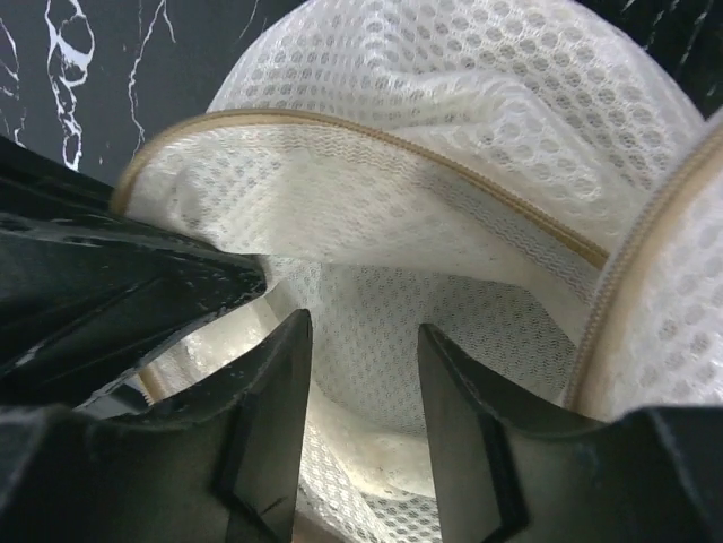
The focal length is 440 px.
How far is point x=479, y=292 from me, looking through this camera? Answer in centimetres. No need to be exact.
14 cm
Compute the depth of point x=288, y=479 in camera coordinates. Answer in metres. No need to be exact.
0.12 m
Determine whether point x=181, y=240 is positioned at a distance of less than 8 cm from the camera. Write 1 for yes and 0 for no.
0
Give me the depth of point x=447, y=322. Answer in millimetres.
145 mm
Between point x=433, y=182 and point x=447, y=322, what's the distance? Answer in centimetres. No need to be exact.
6 cm
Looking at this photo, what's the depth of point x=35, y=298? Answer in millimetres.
92 mm
